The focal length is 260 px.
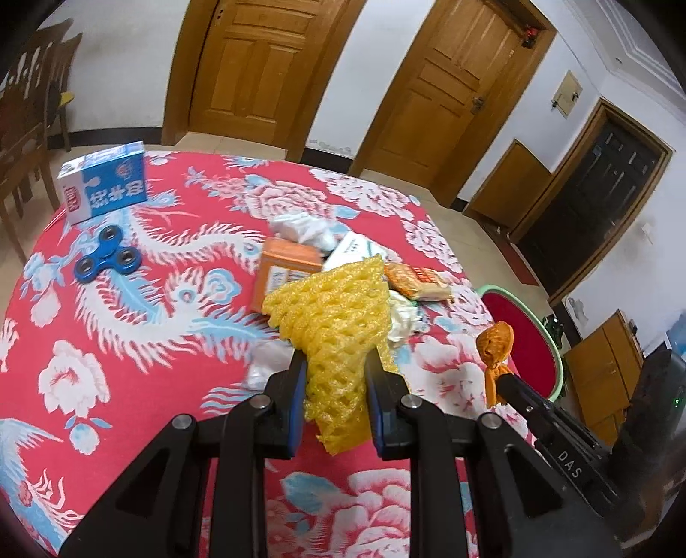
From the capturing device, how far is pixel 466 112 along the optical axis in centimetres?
164.0

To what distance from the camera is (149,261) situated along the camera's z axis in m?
0.192

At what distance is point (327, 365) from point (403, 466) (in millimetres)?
137

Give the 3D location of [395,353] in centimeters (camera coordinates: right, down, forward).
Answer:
(4.9, 6.2, 22.4)

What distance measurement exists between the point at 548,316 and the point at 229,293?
2094mm

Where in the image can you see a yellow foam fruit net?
[338, 318]

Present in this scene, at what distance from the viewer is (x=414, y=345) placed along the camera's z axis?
241mm

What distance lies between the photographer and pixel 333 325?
9.8 centimetres

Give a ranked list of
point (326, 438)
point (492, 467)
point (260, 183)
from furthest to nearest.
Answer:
point (260, 183), point (326, 438), point (492, 467)

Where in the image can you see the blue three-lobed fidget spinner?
(106, 260)

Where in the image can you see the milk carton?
(104, 183)

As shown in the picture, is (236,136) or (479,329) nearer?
(479,329)

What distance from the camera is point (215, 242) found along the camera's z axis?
0.236m

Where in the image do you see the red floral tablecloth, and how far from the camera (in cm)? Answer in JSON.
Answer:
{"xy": [128, 386], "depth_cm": 12.6}

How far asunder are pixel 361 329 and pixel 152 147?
6.223 ft

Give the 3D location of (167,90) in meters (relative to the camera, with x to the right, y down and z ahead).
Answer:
(-1.046, -1.171, 1.007)

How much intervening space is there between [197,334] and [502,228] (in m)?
2.844

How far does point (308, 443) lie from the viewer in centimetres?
15.3

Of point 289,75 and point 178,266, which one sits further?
point 289,75

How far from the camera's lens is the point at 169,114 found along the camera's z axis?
114.0 centimetres

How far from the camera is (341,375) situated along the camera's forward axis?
0.092 meters
